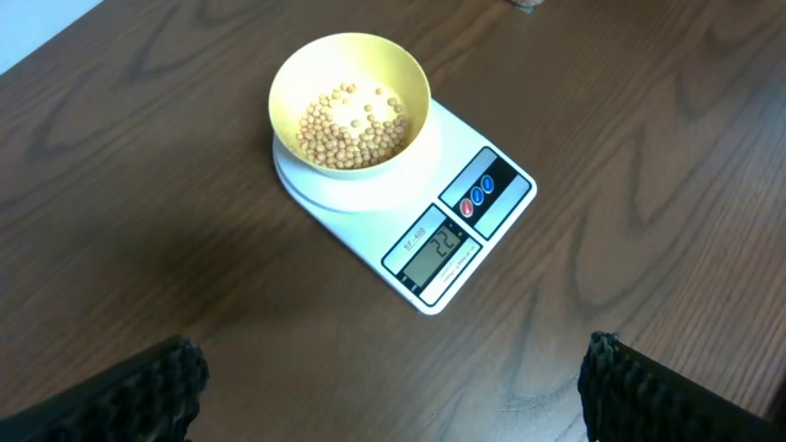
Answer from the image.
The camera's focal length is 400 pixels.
gripper tip distance to the display located at 432,255 = 22.9cm
the white scale located at 421,219 forward distance from tips along the approach axis = 22.6cm
end effector line-up move for the pale-yellow bowl located at 342,57 = 4.4cm left, 5.0cm up
